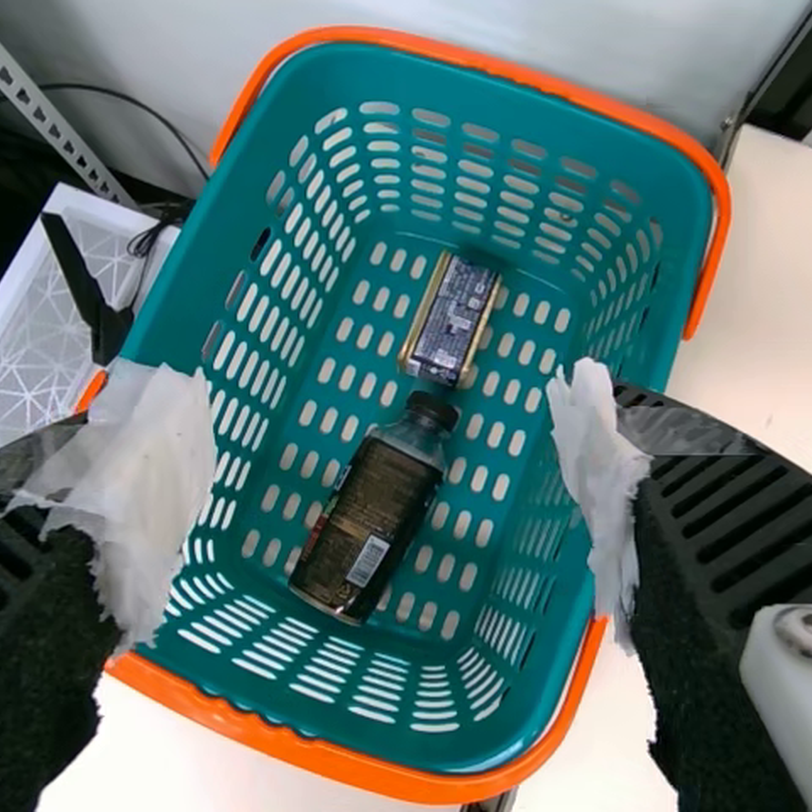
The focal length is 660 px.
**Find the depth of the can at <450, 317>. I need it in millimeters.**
492

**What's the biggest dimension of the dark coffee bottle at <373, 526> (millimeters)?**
166

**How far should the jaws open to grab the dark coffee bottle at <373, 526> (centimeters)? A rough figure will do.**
6

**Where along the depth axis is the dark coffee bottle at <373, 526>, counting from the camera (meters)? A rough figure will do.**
0.44

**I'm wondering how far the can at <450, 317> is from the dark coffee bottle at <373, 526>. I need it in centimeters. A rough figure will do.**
16

